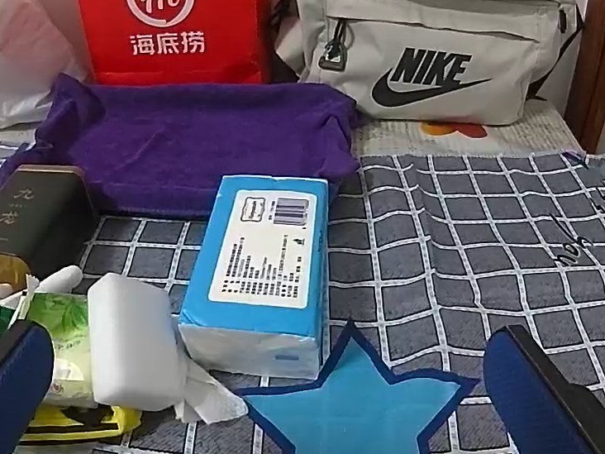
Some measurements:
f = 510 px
**Along a one-metre shelf, which could you line up fewer of, end to end: the white sponge block at (132, 327) or the grey Nike pouch?**
the grey Nike pouch

**Ranking the objects by how close they appear to the image's bottom edge, closest first, does the blue star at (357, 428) rank above the grey Nike pouch?**
yes

**If the two were slid sideways, each keeping its distance from the camera, until they overlapped in the picture, which of the grey Nike pouch or the blue star would be on top?**
the blue star

**Suppose the robot is aiming for the grey Nike pouch but is positioned above the blue tissue pack by mistake. To fix this, should it move right or left?**
right

**Printed on a clear overhead transparency and flipped over, which side of the grey Nike pouch would the white sponge block at (132, 327) show up on, left or right?**
right

**To drag a selection box from the center of the blue star to the center of the blue tissue pack in top-origin pixel coordinates, would the y displacement be positive or negative?**
negative

